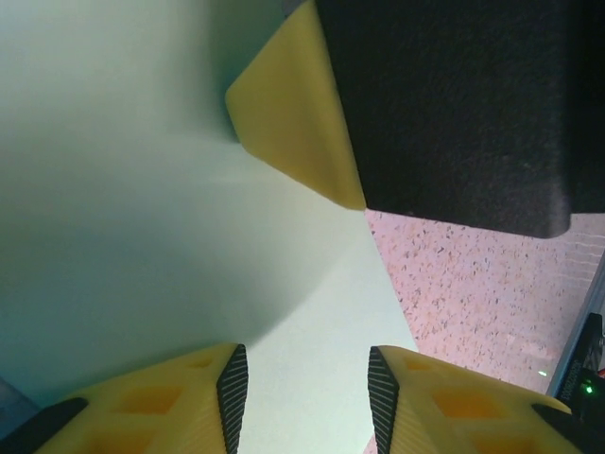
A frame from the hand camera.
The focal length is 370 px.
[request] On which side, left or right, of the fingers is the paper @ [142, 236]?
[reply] Left
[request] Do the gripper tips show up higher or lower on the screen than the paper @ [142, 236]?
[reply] Lower
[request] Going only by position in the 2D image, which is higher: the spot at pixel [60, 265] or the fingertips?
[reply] The spot at pixel [60, 265]
